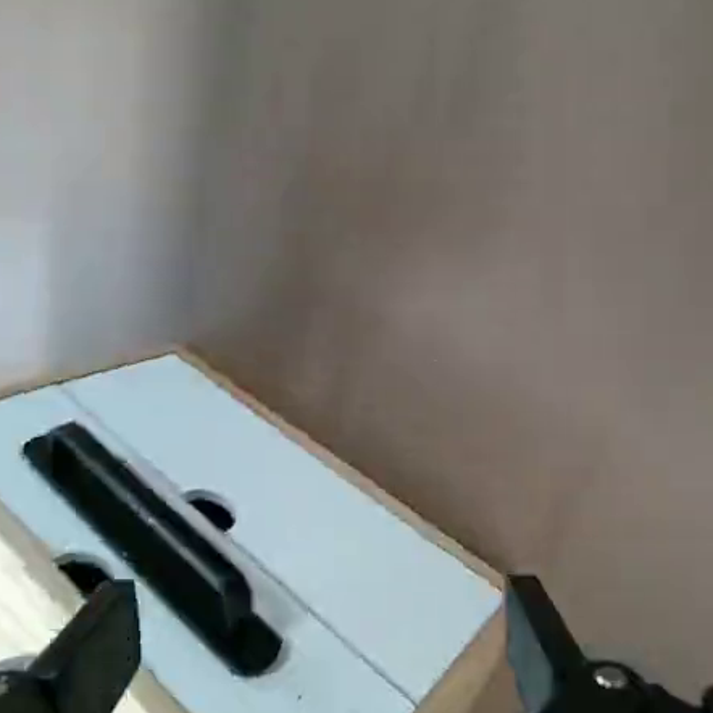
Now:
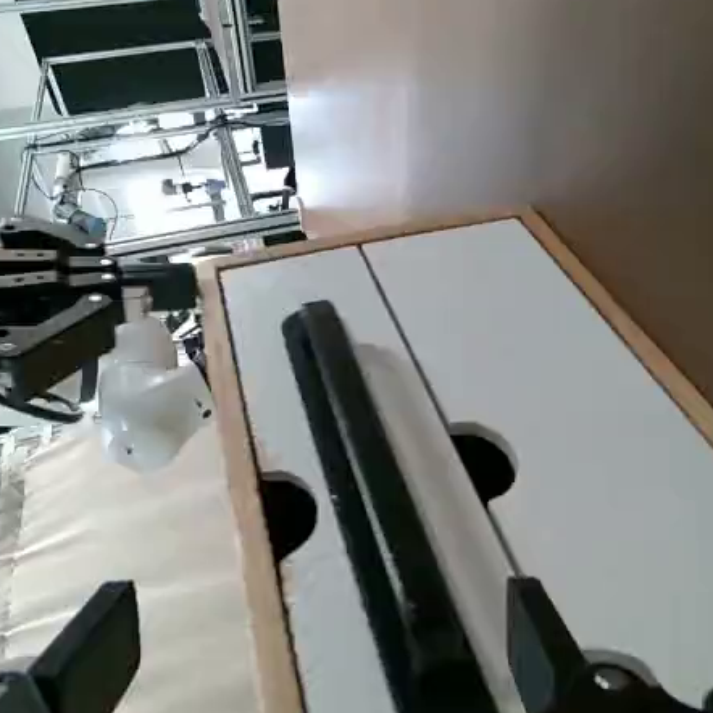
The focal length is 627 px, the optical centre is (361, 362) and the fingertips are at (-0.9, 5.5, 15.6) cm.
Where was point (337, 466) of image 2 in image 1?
[122, 532]
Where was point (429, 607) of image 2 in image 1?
[234, 577]
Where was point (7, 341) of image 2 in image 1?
out of view
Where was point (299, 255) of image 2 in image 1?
[7, 397]
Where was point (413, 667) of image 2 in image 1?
[228, 623]
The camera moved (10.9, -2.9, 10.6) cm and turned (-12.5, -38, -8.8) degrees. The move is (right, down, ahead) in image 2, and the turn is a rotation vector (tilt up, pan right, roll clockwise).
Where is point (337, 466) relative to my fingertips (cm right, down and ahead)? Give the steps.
Match in image 1: (122, 532)
Lens distortion: small
With the camera's turn undone = (122, 532) rotated by (12.5, 38, 8.8) degrees = (543, 380)
Disparity in x = 543 - 337 = 206 px
Pixels from centre = 543 - 361 = 182 px
Depth = (focal length * move right - pixels from centre * move ahead) / disparity = (627 * 10.9 - 182 * 10.6) / 206 = (6834.3 - 1929.2) / 206 = 4905.1 / 206 = 23.8 cm
Right of the camera = (x - centre x) * depth / focal length = (337 - 361) * 23.8 / 627 = -0.9 cm
Down from the camera = (y - centre y) * depth / focal length = (466 - 362) * 23.8 / 627 = 3.9 cm
From the fingertips = (right, down, depth) - fingertips = (-0.9, 3.9, 23.8) - (-0.9, 5.5, 15.6) = (0.0, -1.6, 8.2) cm
If I closed now, would that point be between the fingertips? no
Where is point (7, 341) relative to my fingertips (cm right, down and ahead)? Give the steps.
Match in image 1: out of view, so can't triangulate
Depth by eye ≈ 31.5 cm
Right of the camera ≈ -18.0 cm
Down from the camera ≈ -1.1 cm
From the fingertips = (right, down, depth) - fingertips = (-18.0, -1.1, 31.5) - (-0.9, 5.5, 15.6) = (-17.1, -6.6, 15.9) cm
If I closed now, would that point be between the fingertips? no
